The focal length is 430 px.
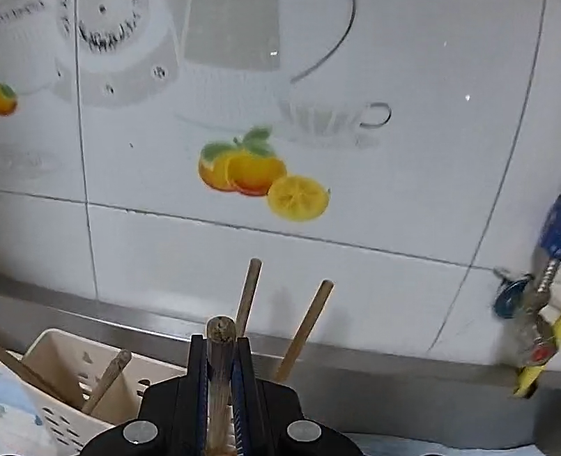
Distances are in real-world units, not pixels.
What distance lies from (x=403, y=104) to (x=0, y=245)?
0.40m

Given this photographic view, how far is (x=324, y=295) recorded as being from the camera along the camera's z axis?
0.27 meters

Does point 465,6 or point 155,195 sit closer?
point 465,6

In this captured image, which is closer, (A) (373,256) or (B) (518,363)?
(A) (373,256)

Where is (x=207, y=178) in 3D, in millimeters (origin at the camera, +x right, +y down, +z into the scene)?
(-55, -38, 323)

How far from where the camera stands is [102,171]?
12.87 inches

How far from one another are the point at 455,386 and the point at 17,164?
1.524 ft

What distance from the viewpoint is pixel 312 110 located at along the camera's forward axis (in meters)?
0.29

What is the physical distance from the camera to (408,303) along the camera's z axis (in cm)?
36.6

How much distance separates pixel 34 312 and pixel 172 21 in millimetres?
313

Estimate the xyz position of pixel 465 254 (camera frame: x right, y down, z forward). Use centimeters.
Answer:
(15.5, 2.1, 33.5)

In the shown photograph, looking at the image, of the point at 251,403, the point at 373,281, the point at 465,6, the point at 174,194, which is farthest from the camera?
the point at 373,281

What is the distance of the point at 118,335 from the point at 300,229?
20.4cm

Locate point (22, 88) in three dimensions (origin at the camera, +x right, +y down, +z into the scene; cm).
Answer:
(-20.6, -11.8, 29.1)

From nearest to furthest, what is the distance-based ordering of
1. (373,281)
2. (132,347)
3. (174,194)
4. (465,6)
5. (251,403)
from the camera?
(251,403) → (465,6) → (174,194) → (373,281) → (132,347)

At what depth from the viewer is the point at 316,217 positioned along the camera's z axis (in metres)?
0.33

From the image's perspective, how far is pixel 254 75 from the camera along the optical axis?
0.920 feet

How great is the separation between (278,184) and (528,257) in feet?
0.74

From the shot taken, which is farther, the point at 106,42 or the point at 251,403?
the point at 106,42

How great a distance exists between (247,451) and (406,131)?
26.0 centimetres

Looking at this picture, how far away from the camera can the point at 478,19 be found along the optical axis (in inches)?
9.62

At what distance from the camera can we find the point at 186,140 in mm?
309

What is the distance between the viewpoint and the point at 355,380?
0.38 m
